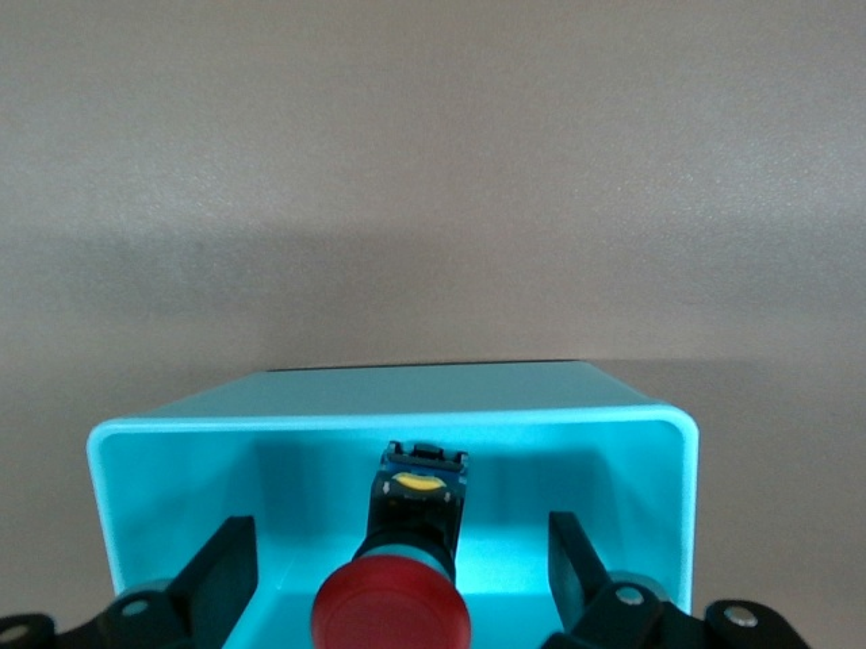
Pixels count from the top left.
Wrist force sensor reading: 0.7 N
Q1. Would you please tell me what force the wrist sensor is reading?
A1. The wrist force sensor is reading 0.7 N.

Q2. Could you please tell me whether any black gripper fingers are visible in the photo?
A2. Yes, they are.

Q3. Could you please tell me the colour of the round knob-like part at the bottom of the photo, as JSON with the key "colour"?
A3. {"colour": "red"}

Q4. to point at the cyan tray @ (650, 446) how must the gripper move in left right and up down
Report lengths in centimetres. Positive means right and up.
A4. (+6.6, +3.4)

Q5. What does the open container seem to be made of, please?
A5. Smooth plastic

